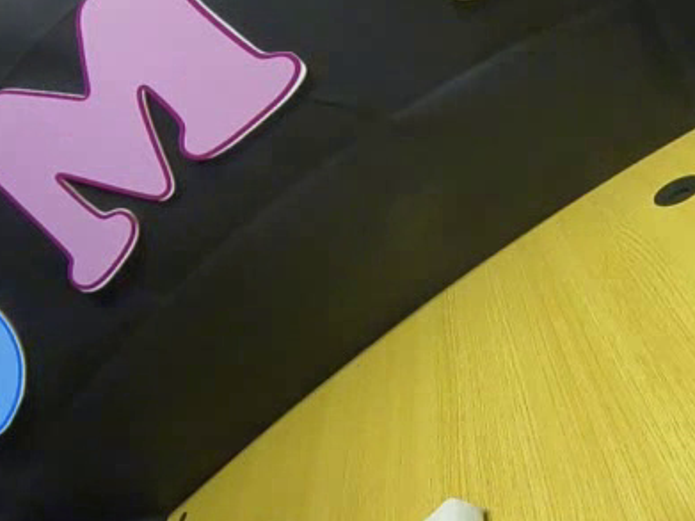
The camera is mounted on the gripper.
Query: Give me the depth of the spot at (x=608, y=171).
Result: 64.6 centimetres
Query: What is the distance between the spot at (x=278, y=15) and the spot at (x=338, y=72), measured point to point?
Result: 10.1 centimetres
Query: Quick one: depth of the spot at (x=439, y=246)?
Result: 69.5 centimetres
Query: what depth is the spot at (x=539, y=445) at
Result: 34.9 centimetres
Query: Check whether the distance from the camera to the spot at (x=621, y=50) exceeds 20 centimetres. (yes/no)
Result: Yes
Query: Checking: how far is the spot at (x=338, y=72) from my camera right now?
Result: 57.4 centimetres
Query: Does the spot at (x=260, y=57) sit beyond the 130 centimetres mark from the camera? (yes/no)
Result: No
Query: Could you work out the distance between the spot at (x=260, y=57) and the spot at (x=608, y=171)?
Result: 43.7 centimetres
